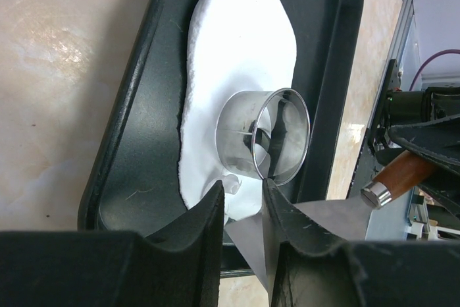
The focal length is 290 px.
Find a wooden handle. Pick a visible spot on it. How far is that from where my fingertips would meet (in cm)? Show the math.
Where the fingertips would meet: pixel (244, 186), depth ~ 14.9 cm
Wooden handle: pixel (409, 168), depth ~ 21.4 cm
Ahead = object depth - fingertip depth = 21.4 - 14.9 = 6.5 cm
Right of the fingertips ~ 12.5 cm
Down from the fingertips ~ -0.4 cm
Straight-line distance = sqrt(ahead**2 + right**2 + down**2) = sqrt(6.5**2 + 12.5**2 + (-0.4)**2) = 14.1 cm
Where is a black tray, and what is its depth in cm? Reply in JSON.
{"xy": [130, 199], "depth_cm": 15.8}
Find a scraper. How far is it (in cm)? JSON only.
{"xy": [341, 215], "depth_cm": 20.2}
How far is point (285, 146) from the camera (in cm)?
23.3
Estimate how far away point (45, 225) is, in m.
0.127
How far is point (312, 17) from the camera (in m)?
0.298
